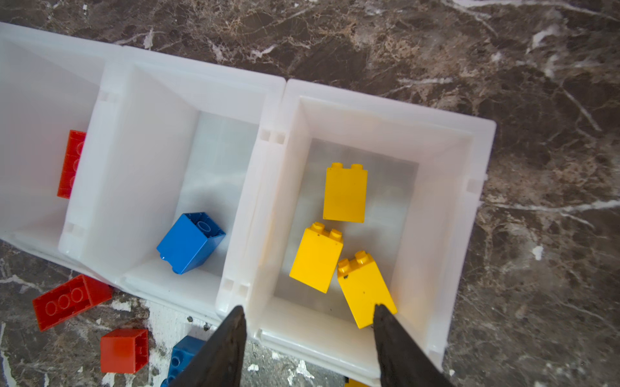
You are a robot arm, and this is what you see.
A curtain is lowered over the photo from its top edge. Which of the yellow brick at [360, 280] or the yellow lego at [345, 182] gets covered first?
1. the yellow lego
2. the yellow brick
=> 1.
Packing a shelf left to right in the order shown in the photo, does the yellow brick at [360, 280] go in after or before the square blue lego at [194, 235]?
1. before
2. after
=> 2.
Reading the objects left to right like words in a sentence, does the square blue lego at [194, 235] come after or before the yellow brick at [360, 280]?
1. after
2. before
=> 2.
